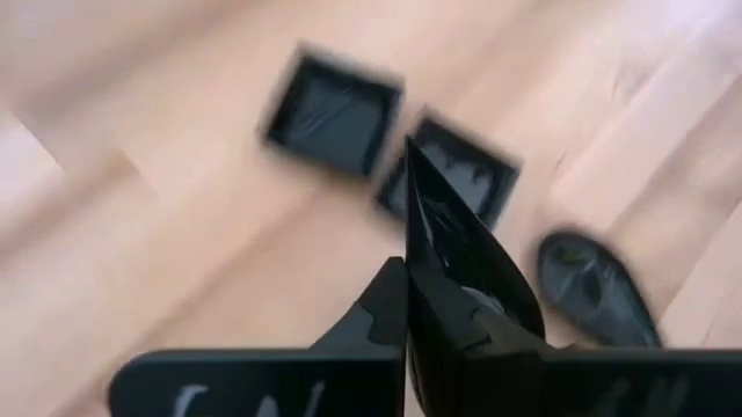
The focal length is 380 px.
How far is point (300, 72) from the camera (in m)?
0.211
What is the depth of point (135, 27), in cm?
20.9
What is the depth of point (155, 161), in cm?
19.1
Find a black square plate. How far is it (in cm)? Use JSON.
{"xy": [331, 123], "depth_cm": 20.1}
